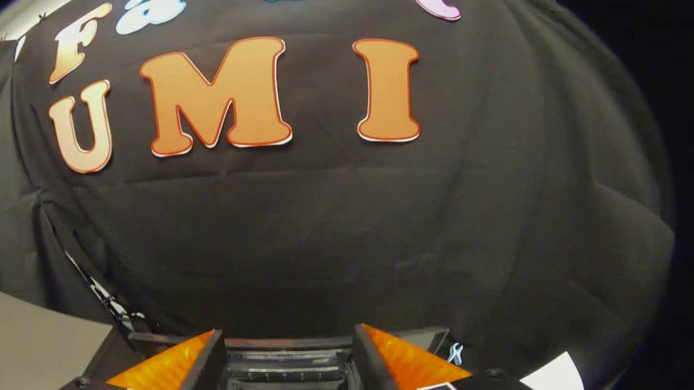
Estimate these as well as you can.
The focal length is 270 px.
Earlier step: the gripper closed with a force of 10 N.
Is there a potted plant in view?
No, there is no potted plant in view.
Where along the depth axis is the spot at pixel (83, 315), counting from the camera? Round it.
It's about 66 cm away.
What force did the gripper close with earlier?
The gripper closed with a force of 10 N.
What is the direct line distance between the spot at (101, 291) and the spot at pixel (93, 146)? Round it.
I'd say 78 cm.
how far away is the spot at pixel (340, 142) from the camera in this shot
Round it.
64 cm.
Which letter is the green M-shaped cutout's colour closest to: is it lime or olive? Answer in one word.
Orange
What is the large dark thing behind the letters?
A black cloth
